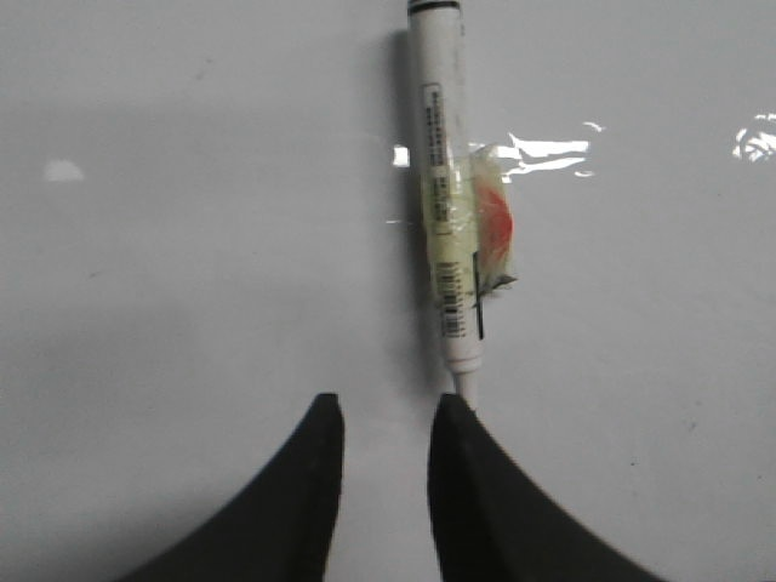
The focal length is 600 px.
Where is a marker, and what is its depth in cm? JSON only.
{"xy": [434, 18], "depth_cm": 17.1}
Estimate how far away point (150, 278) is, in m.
0.198
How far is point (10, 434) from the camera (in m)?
0.203
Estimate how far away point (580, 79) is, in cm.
19.7
